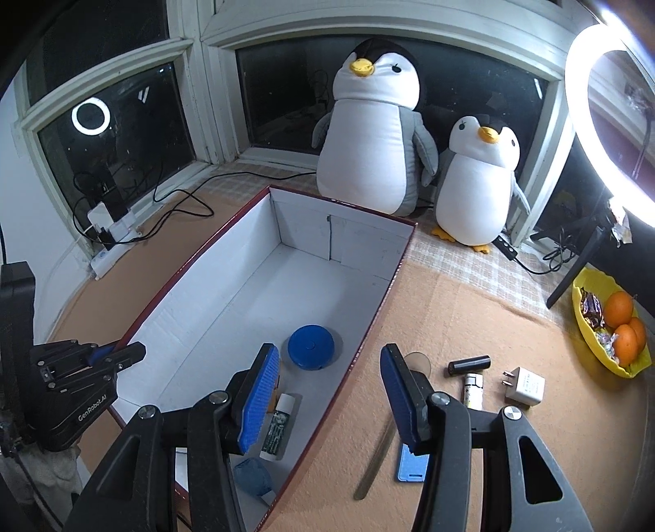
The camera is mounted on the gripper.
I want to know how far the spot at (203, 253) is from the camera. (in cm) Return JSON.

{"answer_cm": 23.9}

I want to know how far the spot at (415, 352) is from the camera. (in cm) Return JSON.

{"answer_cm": 25.5}

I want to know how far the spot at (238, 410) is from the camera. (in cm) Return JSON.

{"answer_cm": 7.1}

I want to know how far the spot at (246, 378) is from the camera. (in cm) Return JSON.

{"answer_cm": 8.9}

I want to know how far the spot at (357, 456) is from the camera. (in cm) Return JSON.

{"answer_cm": 20.3}

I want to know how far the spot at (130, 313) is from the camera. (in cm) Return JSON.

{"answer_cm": 30.5}

